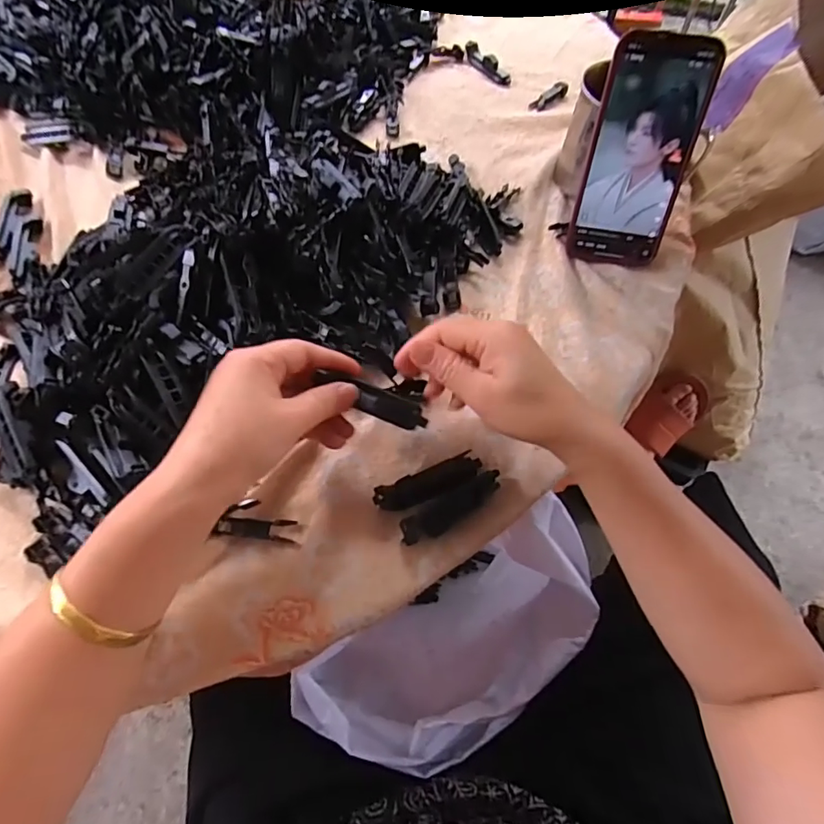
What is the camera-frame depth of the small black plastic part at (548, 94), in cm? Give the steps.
Edge pixels: (531, 110), (567, 83)
Physical span across the view ~ 4.9 cm
Span in pixels = sqrt((567 - 531)**2 + (110 - 83)**2) = 45 px
Focal length ~ 490 px
Distance from the camera = focal length * physical span / span in pixels = 490 * 4.9 / 45 = 53.4 cm
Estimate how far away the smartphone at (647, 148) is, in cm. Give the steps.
Edge pixels: (677, 33), (601, 263)
Physical span across the view ~ 18.9 cm
Span in pixels = sqrt((677 - 601)**2 + (263 - 33)**2) = 242 px
Distance from the camera = focal length * physical span / span in pixels = 490 * 18.9 / 242 = 38.3 cm
